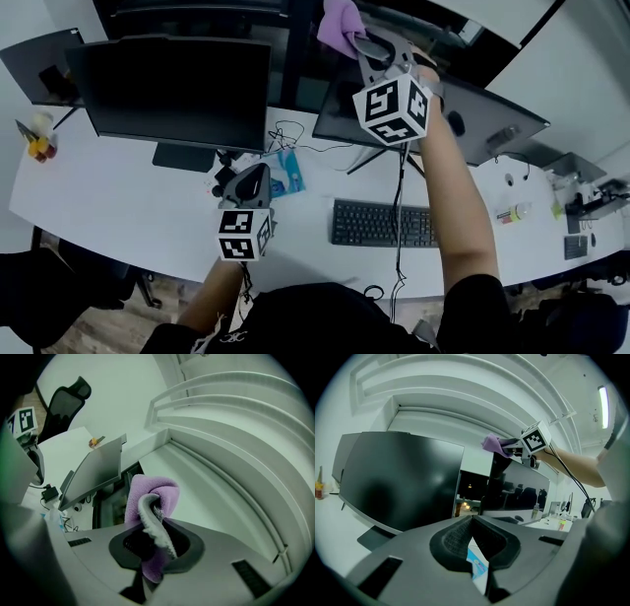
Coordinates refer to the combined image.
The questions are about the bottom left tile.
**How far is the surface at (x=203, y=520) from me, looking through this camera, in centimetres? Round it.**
41 cm

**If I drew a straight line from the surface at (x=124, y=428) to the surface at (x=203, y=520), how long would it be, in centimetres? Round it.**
203 cm

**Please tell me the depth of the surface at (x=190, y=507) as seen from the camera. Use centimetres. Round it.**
49 cm

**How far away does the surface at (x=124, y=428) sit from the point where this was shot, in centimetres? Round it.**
140 cm

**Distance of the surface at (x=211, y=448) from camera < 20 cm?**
no

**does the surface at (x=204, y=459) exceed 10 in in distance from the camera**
yes

